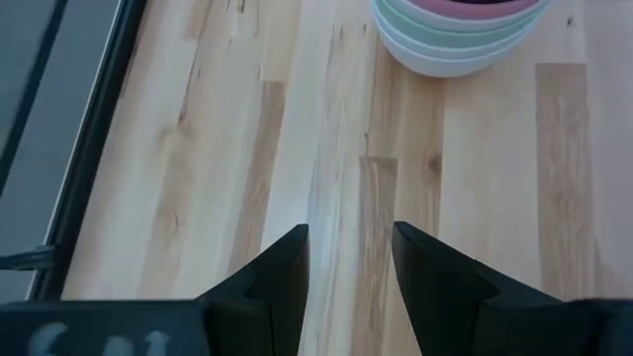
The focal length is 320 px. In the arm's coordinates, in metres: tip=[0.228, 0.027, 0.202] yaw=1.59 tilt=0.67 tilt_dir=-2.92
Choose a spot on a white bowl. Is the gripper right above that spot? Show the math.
White bowl: at (445, 23)
Where the gripper would land: (365, 265)
Error right in the image ≈ 0.070 m
Error up in the image ≈ 0.172 m
Image right, in the arm's axes = (cos(yaw), sin(yaw)) = (cos(1.59), sin(1.59)) = (-0.019, 1.000)
Image up, in the arm's axes = (-sin(yaw), cos(yaw)) = (-1.000, -0.019)
Move = error right × image right + error up × image up = 0.070 × (-0.019, 1.000) + 0.172 × (-1.000, -0.019) = (-0.173, 0.067) m
Target = tip + move = (0.228, 0.027) + (-0.173, 0.067) = (0.055, 0.094) m
Length of the move = √((-0.173)² + 0.067²) = 0.186 m
Lined up (within 0.02 m)? 0.186 ≥ 0.02, so no
